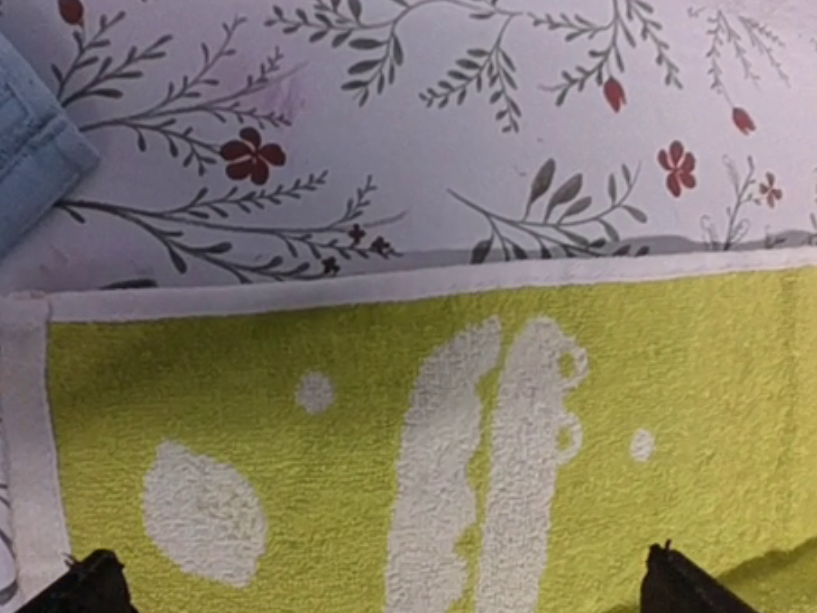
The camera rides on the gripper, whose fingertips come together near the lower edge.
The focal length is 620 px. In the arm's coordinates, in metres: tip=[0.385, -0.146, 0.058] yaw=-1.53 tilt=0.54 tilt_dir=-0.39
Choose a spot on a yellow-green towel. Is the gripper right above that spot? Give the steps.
Yellow-green towel: pixel (383, 496)
Going straight down, the gripper lands at: (333, 499)
Error right in the picture ≈ 0.013 m
Error up in the picture ≈ -0.001 m
Picture right, in the arm's axes = (cos(yaw), sin(yaw)) = (cos(-1.53), sin(-1.53)) = (0.041, -0.999)
Picture up, in the arm's axes = (-sin(yaw), cos(yaw)) = (0.999, 0.041)
Move = error right * picture right + error up * picture up = 0.013 * (0.041, -0.999) + (-0.001) * (0.999, 0.041) = (0.000, -0.013) m
Goal = tip + move = (0.385, -0.146) + (0.000, -0.013) = (0.385, -0.159) m
Length of the move = sqrt(0.000^2 + (-0.013)^2) = 0.013 m
Lined up (within 0.02 m)? 0.013 < 0.02, so yes
